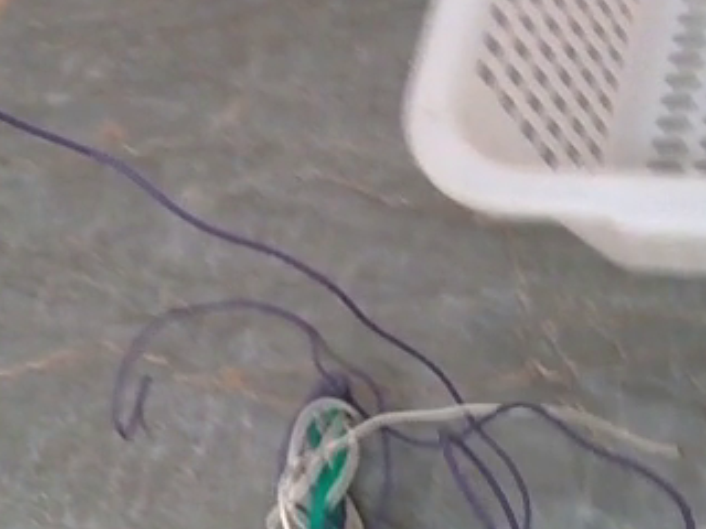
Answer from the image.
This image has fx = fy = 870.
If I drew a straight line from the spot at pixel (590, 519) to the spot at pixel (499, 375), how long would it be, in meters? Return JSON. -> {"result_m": 0.059}
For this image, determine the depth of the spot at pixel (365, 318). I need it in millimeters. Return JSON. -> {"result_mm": 341}
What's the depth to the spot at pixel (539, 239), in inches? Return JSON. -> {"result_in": 12.9}
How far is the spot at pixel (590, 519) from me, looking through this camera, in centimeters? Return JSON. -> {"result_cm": 27.3}
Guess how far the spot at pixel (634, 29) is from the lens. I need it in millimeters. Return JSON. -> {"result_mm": 340}
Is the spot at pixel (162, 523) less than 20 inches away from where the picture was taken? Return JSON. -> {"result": true}
